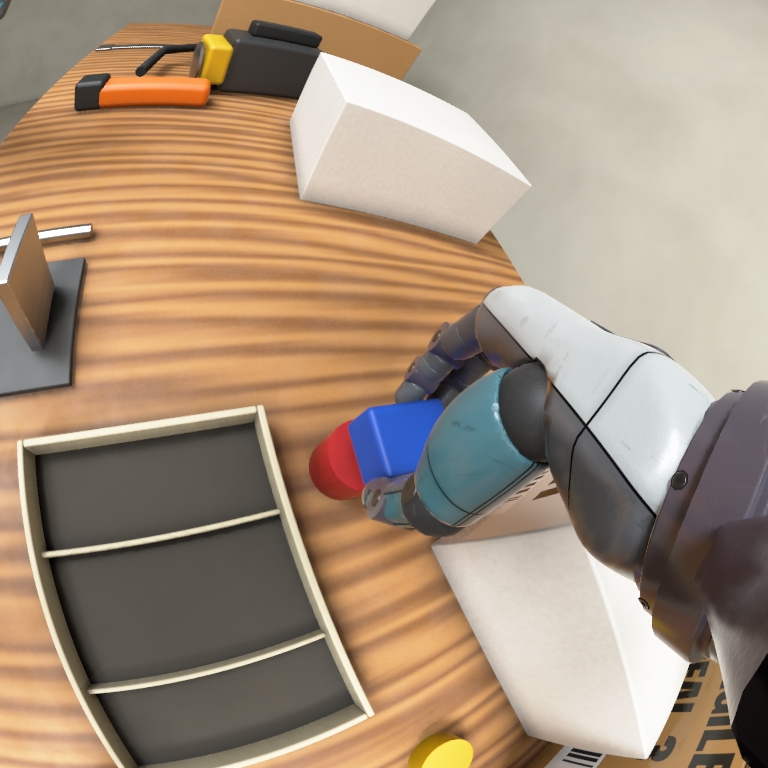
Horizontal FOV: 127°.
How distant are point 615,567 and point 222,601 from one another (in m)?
0.242

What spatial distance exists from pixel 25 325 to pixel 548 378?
0.325 meters

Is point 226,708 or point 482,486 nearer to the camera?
point 482,486

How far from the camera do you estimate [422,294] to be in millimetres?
452

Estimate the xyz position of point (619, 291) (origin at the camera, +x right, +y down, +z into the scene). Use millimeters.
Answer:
(587, -231, 707)

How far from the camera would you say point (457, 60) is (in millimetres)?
924

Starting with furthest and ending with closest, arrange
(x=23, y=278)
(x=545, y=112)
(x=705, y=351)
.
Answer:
1. (x=545, y=112)
2. (x=705, y=351)
3. (x=23, y=278)

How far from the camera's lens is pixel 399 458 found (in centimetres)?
20.0

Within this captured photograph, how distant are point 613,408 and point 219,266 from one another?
361 mm

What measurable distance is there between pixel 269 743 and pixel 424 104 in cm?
79.2

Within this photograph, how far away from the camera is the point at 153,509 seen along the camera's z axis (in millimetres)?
199

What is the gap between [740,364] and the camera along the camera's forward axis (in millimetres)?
469

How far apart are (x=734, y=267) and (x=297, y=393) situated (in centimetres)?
88.9

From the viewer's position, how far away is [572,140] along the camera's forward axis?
0.701m

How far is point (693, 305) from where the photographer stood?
551mm

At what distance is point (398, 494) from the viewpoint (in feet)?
0.479

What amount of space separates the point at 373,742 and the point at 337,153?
62.7cm

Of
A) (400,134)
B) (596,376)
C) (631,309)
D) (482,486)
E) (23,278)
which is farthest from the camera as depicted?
(631,309)

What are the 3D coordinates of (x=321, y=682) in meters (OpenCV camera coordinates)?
(-0.048, 0.228, 0.193)

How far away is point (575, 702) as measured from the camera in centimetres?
18.0

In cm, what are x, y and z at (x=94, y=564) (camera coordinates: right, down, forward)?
(-20.1, 12.5, 15.8)

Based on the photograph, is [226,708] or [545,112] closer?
[226,708]

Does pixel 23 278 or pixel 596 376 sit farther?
pixel 23 278
